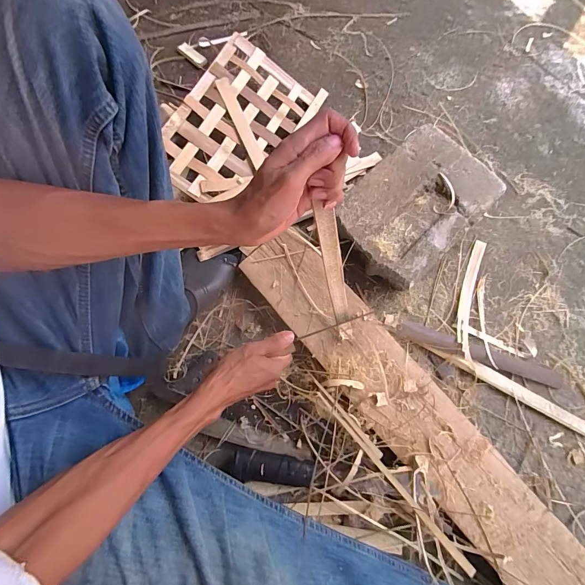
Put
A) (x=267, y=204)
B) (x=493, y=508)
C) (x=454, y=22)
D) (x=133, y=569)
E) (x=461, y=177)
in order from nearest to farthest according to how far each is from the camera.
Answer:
1. (x=267, y=204)
2. (x=133, y=569)
3. (x=493, y=508)
4. (x=461, y=177)
5. (x=454, y=22)

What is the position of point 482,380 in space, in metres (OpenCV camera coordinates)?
(0.339, 0.157, 0.615)

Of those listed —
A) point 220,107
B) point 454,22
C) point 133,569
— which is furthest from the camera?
point 454,22

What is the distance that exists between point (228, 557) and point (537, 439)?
1.790ft

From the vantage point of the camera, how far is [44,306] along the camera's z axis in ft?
1.144

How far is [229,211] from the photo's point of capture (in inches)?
11.87

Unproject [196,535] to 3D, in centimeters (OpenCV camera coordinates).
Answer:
(-10.5, 26.3, 36.9)

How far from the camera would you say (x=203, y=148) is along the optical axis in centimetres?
67.6

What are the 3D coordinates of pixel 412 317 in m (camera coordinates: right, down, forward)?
(0.226, 0.047, 0.652)

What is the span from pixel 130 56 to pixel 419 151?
1.664ft

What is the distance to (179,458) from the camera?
408 mm

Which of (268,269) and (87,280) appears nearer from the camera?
(87,280)

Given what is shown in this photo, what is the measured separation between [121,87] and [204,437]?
0.515m

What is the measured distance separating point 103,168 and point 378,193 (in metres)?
0.443

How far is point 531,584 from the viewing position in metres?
0.489

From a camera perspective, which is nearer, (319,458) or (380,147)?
(319,458)

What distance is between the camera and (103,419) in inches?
14.95

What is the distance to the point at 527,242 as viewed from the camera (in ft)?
2.315

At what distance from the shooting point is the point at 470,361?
60.7 cm

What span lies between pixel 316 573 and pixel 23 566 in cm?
30.9

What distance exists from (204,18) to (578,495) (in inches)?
48.90

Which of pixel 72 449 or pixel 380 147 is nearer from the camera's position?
pixel 72 449

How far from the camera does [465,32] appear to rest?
83.9 centimetres
